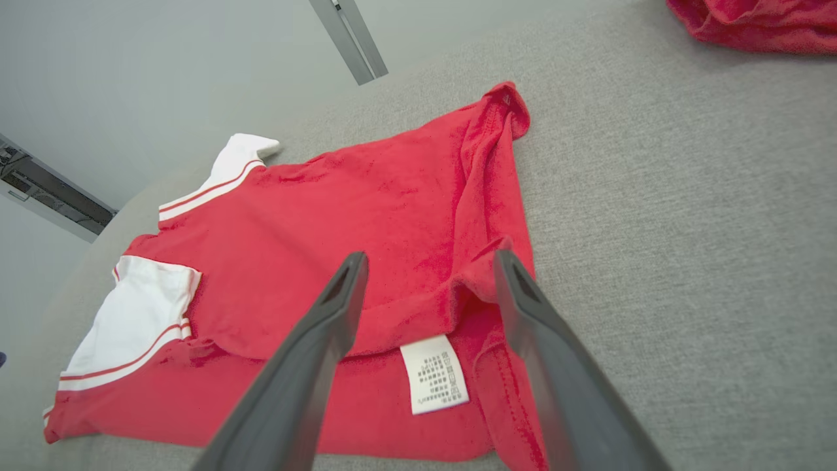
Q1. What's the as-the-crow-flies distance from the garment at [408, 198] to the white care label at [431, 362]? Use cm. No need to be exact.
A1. 12 centimeters

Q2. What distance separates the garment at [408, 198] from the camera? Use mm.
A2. 227 millimeters

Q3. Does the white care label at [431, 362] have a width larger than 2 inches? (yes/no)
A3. no

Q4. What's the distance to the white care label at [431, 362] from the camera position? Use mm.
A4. 149 millimeters

